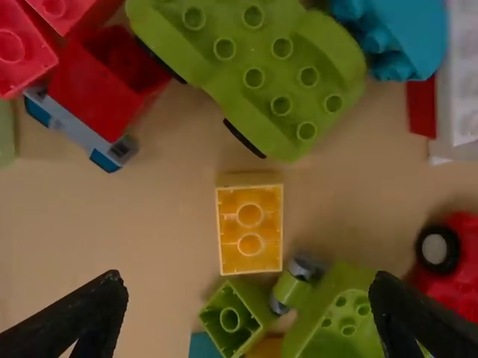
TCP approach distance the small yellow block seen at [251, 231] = 51 mm
